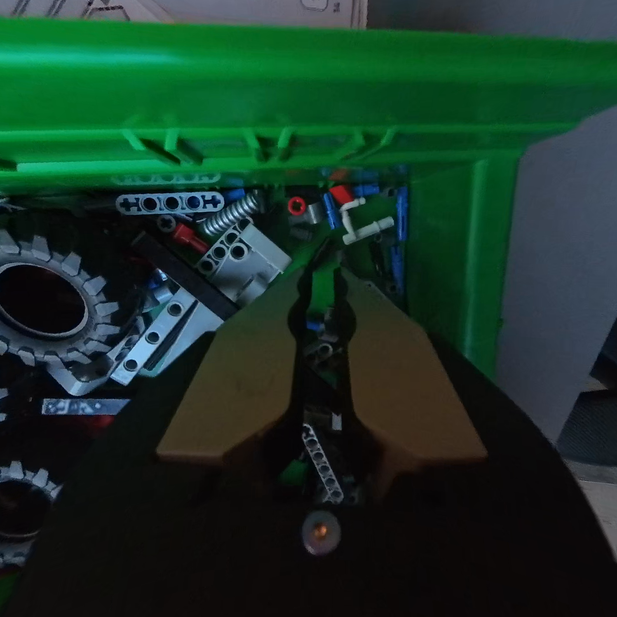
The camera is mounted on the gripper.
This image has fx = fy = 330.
Operator: Could you estimate how far the point at (364, 1) is from the camera? Roughly is fine.
Robot: 13 cm or so.
Operator: Depth reading at the point at (267, 264)? Roughly is fine.
Robot: It's roughly 14 cm from the lens.
Operator: Give me the range from the camera to the point at (137, 399). Roughly is fine.
Robot: Close to 8 cm.
Operator: How far is the point at (209, 608) from me, looking through this camera? Roughly is fine.
Robot: The depth is 4 cm.
